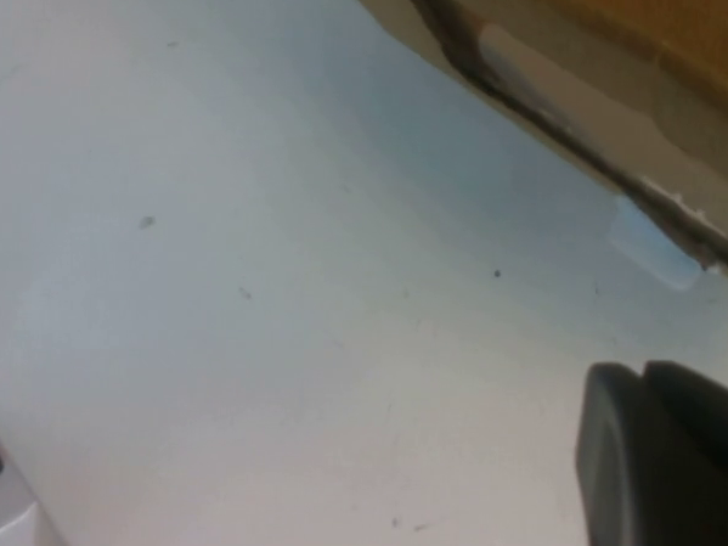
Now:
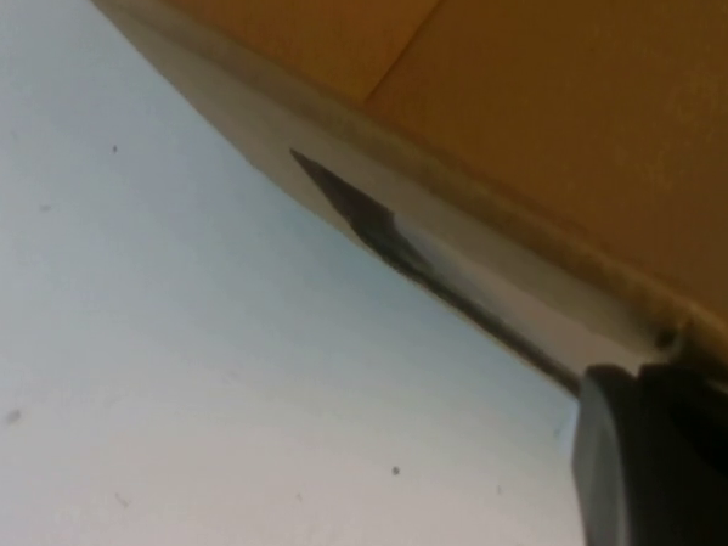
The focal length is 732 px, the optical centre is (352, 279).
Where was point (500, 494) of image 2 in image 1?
[591, 300]
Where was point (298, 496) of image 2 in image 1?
[402, 298]
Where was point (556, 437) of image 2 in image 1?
[648, 252]
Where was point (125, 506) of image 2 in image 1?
[248, 303]
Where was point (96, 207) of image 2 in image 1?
[220, 51]
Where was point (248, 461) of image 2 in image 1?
[357, 269]
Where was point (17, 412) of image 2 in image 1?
[152, 225]
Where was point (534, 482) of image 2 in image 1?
[624, 290]
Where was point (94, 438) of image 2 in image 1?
[220, 247]
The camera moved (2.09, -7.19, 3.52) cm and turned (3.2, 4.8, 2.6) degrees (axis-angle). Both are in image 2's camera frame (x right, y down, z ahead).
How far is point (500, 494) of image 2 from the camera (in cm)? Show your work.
Match in image 1: (591, 300)
Lens distortion: small
With the camera's turn undone = (591, 300) rotated by (-3.2, -4.8, -2.6) degrees = (527, 331)
Shift in y = 331 - 494 = -163 px
Pixels from centre = 331 - 279 = 52 px
Depth = (focal length × move down - pixels from centre × move ahead) / shift = (732 × (-7.19) - 52 × 3.52) / (-163) = (-5263.08 - 183.04) / (-163) = -5446.12 / (-163) = 33.4 cm
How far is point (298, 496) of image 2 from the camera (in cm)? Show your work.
Match in image 1: (402, 298)
Lens distortion: small
With the camera's turn undone = (402, 298) rotated by (-3.2, -4.8, -2.6) degrees = (342, 338)
Shift in y = 338 - 496 = -158 px
Pixels from centre = 338 - 279 = 59 px
Depth = (focal length × move down - pixels from centre × move ahead) / shift = (732 × (-7.19) - 59 × 3.52) / (-158) = (-5263.08 - 207.68) / (-158) = -5470.76 / (-158) = 34.6 cm
